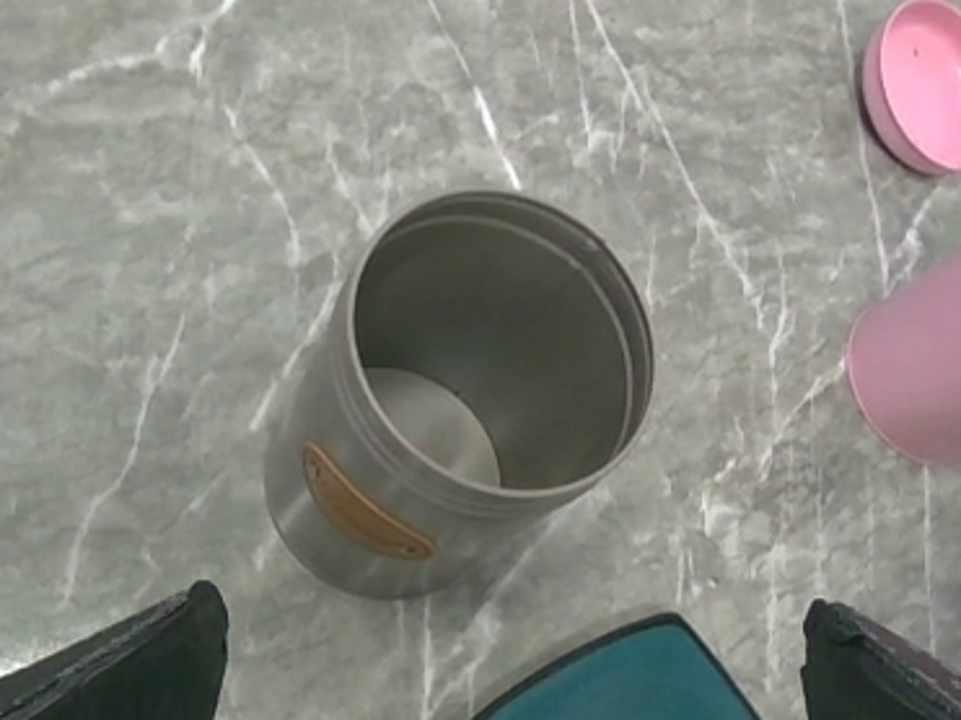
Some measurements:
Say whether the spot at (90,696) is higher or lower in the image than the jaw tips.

Lower.

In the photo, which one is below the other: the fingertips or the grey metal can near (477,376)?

The fingertips.

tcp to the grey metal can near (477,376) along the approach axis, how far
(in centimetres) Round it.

23 cm.

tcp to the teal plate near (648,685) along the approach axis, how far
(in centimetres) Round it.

14 cm.

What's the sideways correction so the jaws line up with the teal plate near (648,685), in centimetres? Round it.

Right by 5 cm.

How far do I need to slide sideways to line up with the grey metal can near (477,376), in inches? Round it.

Left by 1 in.

